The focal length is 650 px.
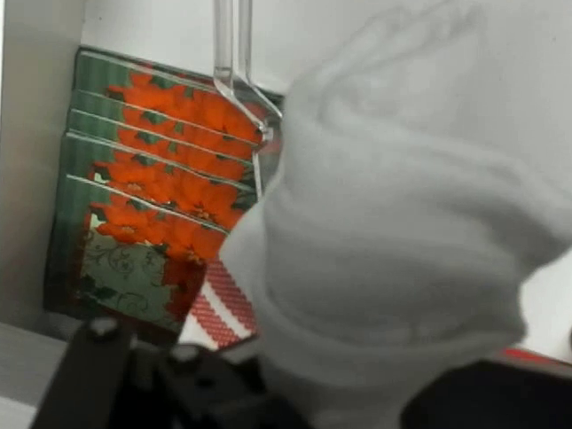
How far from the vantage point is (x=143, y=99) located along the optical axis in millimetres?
373

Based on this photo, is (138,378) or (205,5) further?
(205,5)

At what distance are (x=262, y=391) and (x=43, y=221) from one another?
1.056 ft

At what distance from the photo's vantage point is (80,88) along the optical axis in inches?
14.67

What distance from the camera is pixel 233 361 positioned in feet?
0.390

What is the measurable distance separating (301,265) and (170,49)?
253 mm

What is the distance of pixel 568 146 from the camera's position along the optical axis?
0.374m

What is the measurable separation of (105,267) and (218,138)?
130 mm

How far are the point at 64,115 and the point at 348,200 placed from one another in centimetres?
28.2

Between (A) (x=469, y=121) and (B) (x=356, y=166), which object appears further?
(A) (x=469, y=121)

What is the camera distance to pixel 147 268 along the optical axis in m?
0.433

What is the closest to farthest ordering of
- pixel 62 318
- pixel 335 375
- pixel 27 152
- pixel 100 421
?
1. pixel 100 421
2. pixel 335 375
3. pixel 27 152
4. pixel 62 318

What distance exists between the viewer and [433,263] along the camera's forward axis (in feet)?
0.449

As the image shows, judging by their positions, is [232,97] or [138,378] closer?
[138,378]

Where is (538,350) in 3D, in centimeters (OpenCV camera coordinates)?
(17.2, 9.4, 46.4)

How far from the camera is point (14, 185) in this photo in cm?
32.4

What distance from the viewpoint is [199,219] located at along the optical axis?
1.339 ft

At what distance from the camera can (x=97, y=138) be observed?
388mm

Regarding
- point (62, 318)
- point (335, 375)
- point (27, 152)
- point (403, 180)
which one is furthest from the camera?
point (62, 318)

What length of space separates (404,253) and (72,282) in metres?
0.357

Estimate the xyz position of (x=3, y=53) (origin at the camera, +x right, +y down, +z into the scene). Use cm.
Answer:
(-11.7, -6.7, 26.3)

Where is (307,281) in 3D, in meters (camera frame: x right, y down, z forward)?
(0.004, 0.014, 0.139)

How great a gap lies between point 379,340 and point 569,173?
0.954ft
